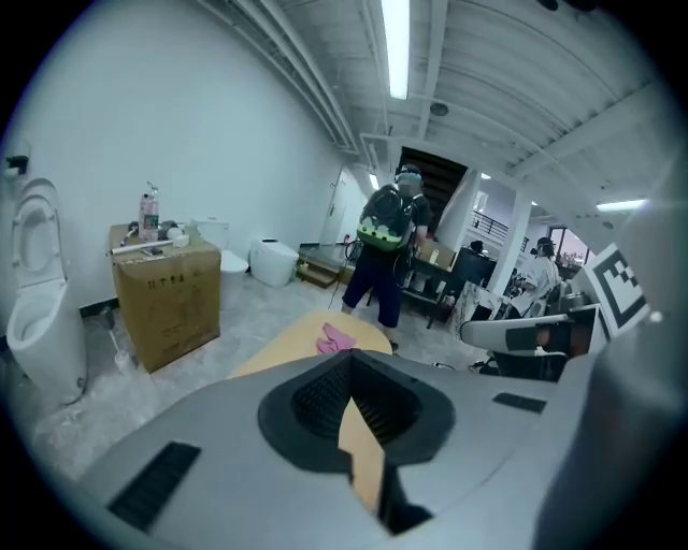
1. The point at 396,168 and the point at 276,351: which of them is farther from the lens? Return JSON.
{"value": "point at 396,168"}
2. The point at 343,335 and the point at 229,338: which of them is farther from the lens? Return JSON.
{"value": "point at 229,338"}
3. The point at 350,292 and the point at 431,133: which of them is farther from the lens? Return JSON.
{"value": "point at 431,133"}
